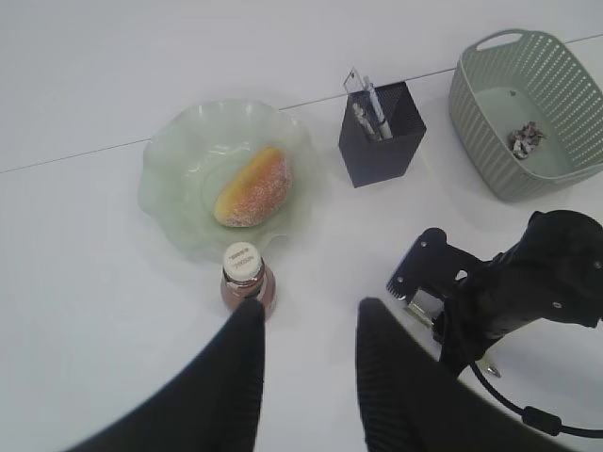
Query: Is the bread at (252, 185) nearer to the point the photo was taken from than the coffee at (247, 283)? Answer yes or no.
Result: No.
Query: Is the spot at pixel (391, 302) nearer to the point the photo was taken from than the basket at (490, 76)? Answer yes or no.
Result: Yes.
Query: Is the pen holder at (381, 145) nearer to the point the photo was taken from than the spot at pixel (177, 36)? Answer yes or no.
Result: Yes.
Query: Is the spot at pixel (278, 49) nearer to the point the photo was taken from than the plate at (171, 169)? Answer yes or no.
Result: No.
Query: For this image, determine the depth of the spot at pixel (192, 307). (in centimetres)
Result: In this image, the depth of the spot at pixel (192, 307) is roughly 54 cm.
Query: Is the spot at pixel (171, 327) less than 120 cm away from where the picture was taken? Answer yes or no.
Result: Yes.
